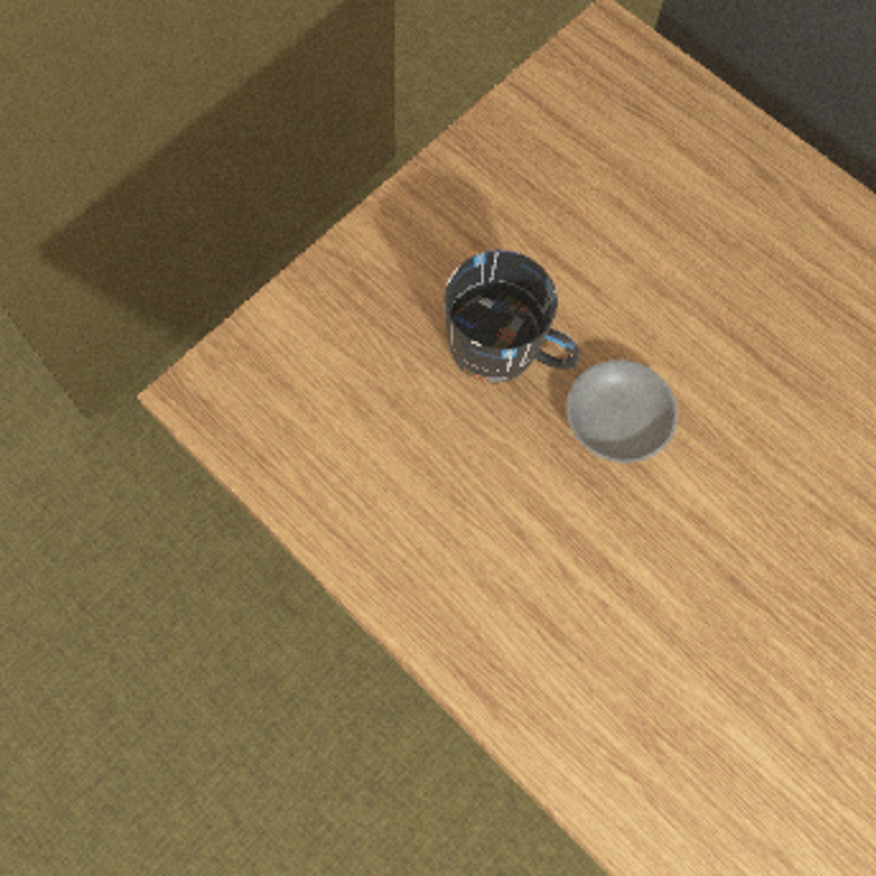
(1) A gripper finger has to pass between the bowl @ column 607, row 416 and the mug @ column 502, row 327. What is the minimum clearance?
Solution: 0.5 inches
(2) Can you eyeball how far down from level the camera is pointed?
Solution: 69°
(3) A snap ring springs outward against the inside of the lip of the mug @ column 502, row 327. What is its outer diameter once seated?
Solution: 3.5 inches
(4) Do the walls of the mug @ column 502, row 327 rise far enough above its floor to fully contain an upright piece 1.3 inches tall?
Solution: Yes
